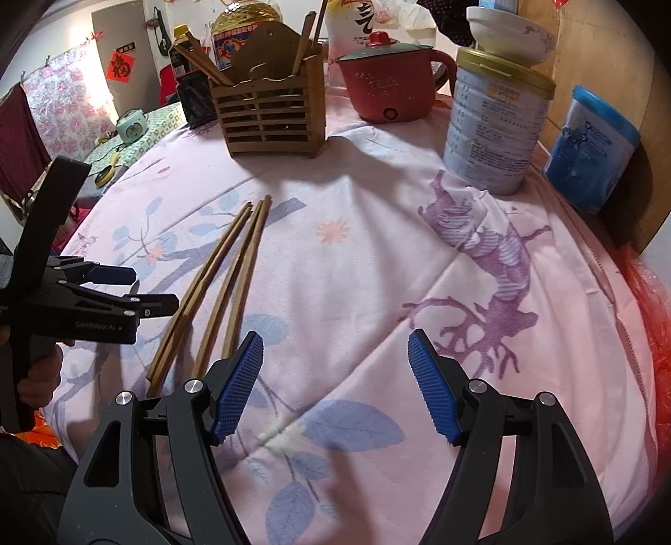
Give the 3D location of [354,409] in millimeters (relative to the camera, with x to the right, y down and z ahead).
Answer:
(12, 91, 148)

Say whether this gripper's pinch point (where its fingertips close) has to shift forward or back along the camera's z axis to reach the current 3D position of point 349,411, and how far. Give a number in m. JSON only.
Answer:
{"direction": "forward", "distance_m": 0.019}

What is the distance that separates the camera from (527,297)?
0.179 meters

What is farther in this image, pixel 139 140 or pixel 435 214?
pixel 139 140

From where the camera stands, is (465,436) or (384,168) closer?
(465,436)

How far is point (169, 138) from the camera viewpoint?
43.6 cm

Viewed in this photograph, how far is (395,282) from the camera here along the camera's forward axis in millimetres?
205

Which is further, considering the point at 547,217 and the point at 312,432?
the point at 547,217

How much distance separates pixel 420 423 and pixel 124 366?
0.807 ft

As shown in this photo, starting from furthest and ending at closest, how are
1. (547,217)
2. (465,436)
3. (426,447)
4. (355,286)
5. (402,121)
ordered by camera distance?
(402,121)
(547,217)
(355,286)
(426,447)
(465,436)

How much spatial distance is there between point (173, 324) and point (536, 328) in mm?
304

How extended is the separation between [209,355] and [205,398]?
12.0 centimetres

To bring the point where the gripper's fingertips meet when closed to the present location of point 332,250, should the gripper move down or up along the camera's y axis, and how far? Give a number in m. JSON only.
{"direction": "up", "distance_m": 0.052}

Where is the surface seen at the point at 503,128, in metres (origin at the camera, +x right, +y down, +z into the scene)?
(0.185, -0.155, 0.211)

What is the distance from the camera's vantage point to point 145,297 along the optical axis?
15.0 centimetres

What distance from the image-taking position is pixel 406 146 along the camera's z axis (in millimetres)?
339

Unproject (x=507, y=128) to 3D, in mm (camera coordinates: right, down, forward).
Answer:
(190, -155, 208)

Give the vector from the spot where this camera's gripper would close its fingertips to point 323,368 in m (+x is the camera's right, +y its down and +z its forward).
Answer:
(-0.009, 0.031, 0.037)

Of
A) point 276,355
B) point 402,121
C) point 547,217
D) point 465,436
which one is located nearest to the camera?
point 465,436

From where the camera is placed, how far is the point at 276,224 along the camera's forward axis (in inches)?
9.91

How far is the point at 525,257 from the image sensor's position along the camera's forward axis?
0.630ft

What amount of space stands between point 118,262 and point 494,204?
1.490ft

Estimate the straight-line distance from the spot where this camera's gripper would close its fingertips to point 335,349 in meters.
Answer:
0.050

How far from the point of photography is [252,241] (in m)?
0.236

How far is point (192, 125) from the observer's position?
0.462 meters

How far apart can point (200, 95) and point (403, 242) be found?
0.536 metres

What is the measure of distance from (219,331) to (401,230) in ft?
0.608
